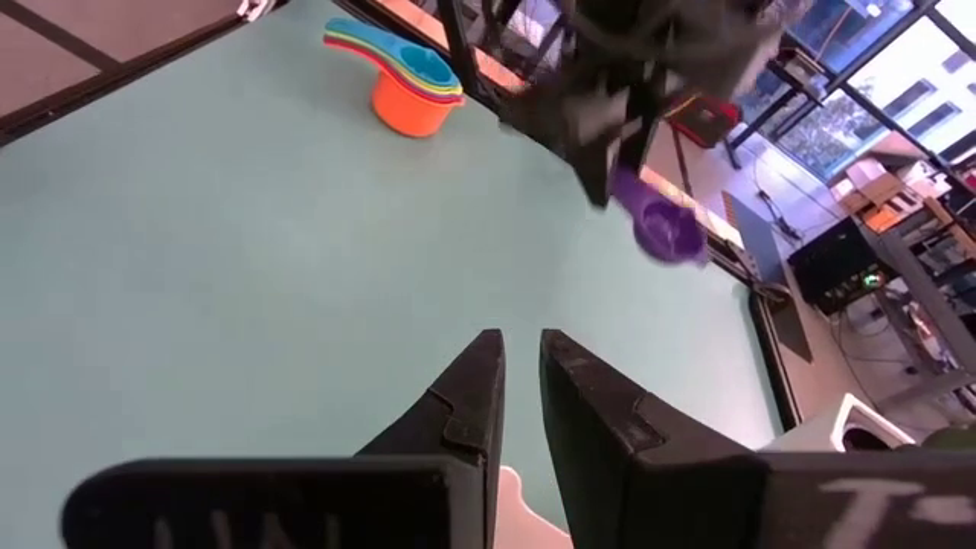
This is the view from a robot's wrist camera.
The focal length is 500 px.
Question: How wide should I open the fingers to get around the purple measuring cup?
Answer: 4.0 cm.

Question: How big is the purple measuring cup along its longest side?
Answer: 7.4 cm.

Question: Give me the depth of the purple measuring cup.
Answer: 34.6 cm.

